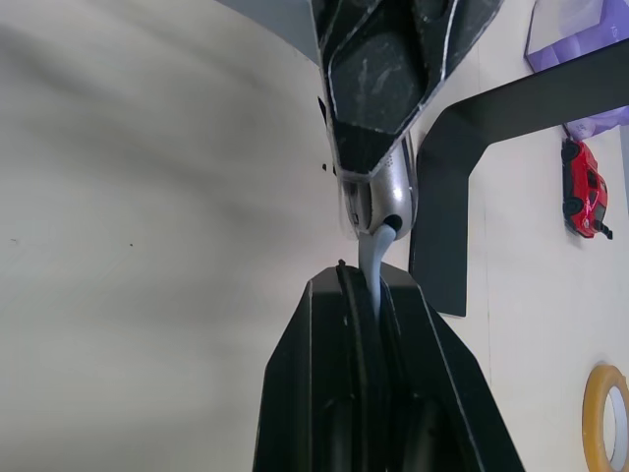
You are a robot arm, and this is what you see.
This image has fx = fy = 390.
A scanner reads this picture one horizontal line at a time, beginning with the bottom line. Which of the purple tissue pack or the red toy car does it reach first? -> the red toy car
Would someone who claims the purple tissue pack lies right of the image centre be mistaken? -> no
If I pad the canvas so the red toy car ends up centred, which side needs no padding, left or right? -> left
